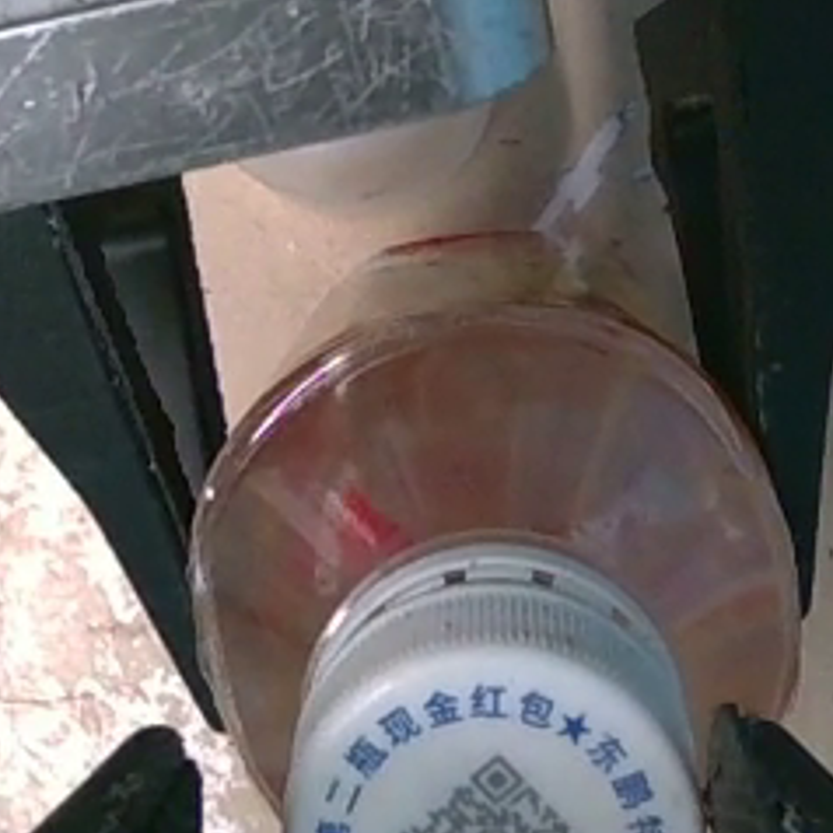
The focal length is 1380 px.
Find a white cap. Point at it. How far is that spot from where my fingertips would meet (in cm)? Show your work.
Where the fingertips would meet: pixel (448, 785), depth ~ 9.6 cm
White cap: pixel (491, 782), depth ~ 9.3 cm
Ahead = object depth - fingertip depth = 9.3 - 9.6 = -0.3 cm
Right of the fingertips ~ 0.3 cm
Down from the fingertips ~ -0.1 cm
Straight-line distance = sqrt(ahead**2 + right**2 + down**2) = sqrt((-0.3)**2 + 0.3**2 + (-0.1)**2) = 0.4 cm
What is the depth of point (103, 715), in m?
0.286
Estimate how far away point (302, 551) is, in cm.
13.8
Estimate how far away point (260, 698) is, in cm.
13.9
